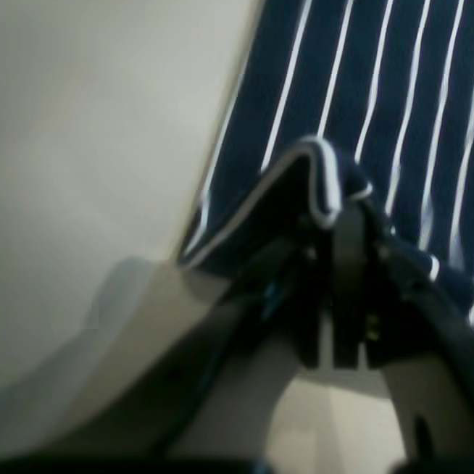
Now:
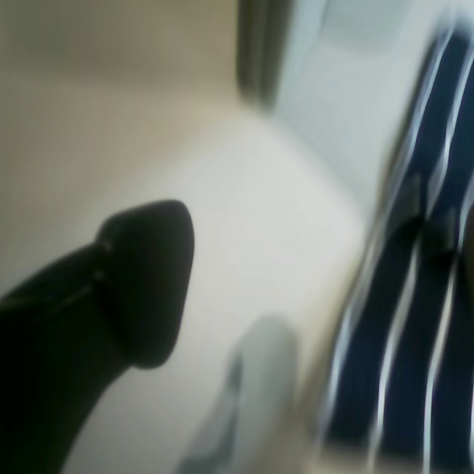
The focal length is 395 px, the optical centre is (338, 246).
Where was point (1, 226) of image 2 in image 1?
out of view
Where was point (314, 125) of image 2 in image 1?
out of view
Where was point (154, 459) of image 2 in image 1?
[20, 156]
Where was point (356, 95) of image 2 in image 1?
out of view
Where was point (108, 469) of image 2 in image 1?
out of view
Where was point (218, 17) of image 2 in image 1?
out of view
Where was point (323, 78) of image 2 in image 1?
out of view
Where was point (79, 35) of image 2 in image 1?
out of view
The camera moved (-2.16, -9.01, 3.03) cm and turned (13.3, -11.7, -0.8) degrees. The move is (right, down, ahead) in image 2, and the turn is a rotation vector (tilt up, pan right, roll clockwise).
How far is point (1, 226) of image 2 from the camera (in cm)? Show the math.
Match in image 1: out of view, so can't triangulate
Depth ≈ 19.4 cm
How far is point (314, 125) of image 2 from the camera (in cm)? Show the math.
Match in image 1: out of view, so can't triangulate
Depth ≈ 25.8 cm
